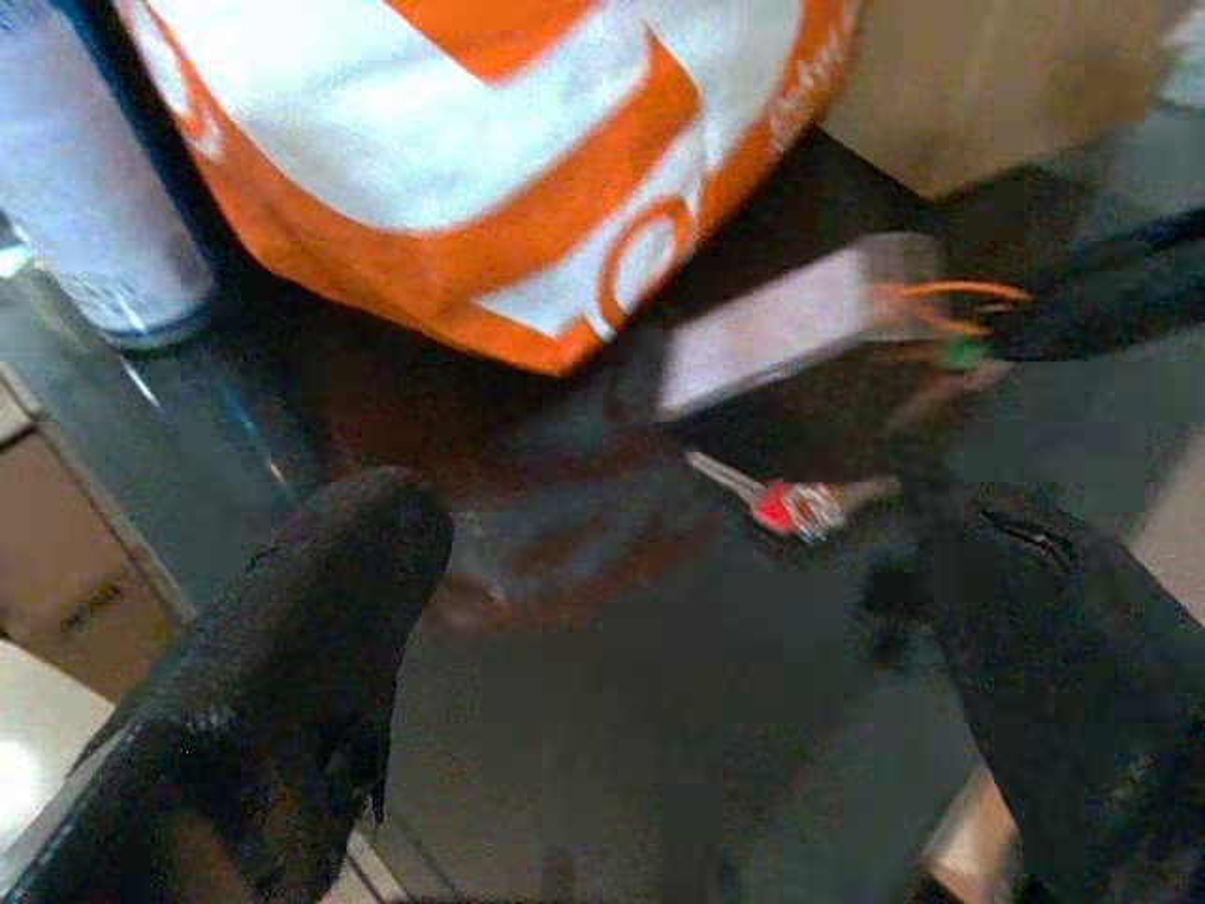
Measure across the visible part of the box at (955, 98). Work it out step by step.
Real size ≈ 17.7 cm
Edges: (836, 98), (1151, 98)
Size in pixels = 1151 - 836 = 315 px
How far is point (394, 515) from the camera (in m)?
0.087
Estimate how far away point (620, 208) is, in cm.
27.9
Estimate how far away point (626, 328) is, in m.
0.337
